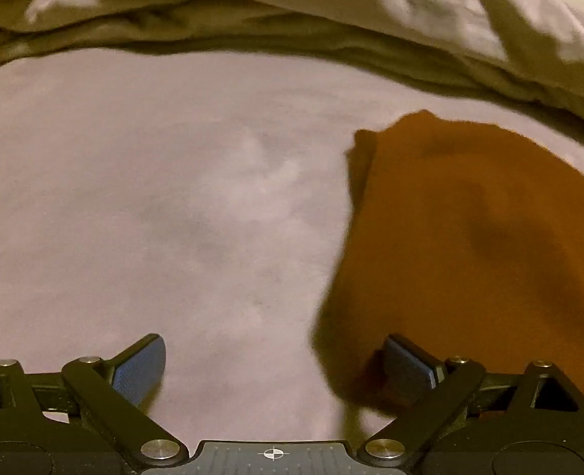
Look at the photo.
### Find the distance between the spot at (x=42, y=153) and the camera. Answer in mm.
Estimated at 250 millimeters.

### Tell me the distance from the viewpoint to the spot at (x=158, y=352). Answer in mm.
Maybe 124 millimeters.

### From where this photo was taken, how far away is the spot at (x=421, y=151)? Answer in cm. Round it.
Roughly 25 centimeters from the viewpoint.

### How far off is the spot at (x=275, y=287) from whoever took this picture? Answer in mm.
196 millimeters.

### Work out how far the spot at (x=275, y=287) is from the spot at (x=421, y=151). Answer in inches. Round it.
I get 6 inches.

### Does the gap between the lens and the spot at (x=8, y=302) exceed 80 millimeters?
yes

